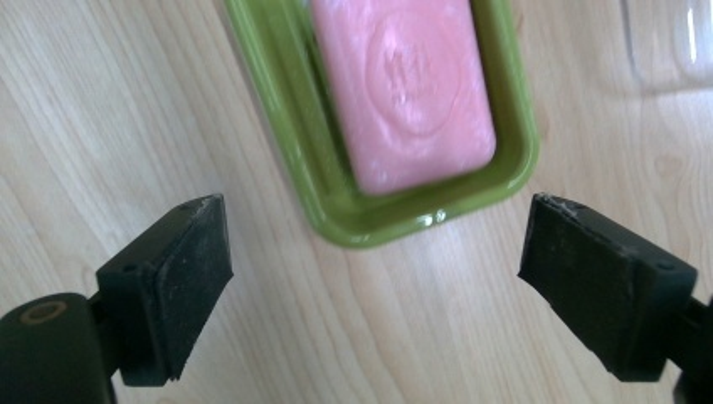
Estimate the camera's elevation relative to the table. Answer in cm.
17.1
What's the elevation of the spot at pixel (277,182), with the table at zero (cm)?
0.0
